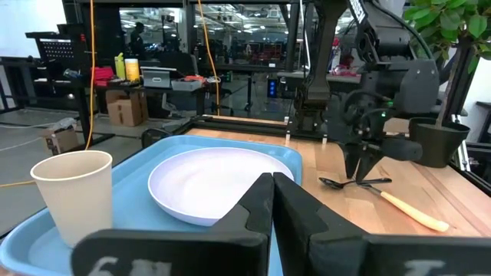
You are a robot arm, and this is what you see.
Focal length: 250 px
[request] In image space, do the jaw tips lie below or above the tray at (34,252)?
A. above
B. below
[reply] A.
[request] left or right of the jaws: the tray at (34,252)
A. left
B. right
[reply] A.
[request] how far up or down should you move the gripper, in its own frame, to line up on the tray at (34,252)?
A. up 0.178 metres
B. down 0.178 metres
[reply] B.
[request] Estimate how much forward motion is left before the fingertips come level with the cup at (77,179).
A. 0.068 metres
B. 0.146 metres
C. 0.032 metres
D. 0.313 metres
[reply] B.
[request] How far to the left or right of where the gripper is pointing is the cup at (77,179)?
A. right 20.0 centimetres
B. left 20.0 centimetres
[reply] B.
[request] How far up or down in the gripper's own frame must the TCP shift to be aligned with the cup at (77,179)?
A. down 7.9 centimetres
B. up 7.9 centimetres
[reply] A.
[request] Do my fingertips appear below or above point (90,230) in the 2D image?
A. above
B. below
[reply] A.
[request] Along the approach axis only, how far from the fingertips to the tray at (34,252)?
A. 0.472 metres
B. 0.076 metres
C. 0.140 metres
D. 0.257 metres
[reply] C.
